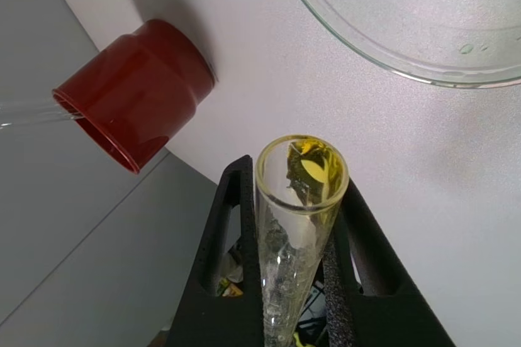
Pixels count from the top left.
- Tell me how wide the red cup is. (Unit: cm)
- 7.5 cm
